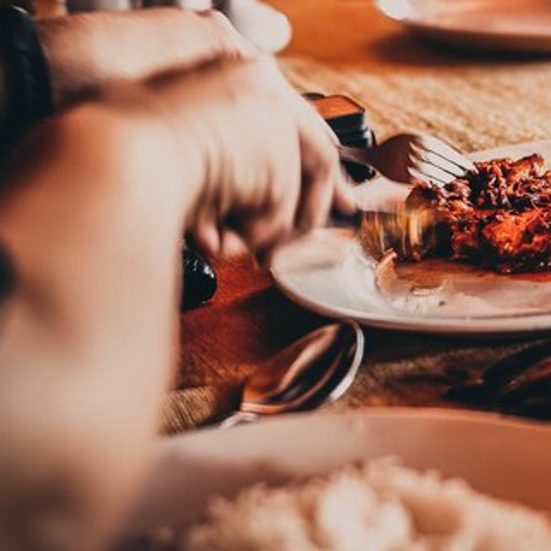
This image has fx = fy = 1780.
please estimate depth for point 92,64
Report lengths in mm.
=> 979
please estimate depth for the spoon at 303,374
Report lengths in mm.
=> 847
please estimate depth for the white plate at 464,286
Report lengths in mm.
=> 973
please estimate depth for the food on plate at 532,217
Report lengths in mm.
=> 1011
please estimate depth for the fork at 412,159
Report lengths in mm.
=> 1042
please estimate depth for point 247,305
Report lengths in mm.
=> 956
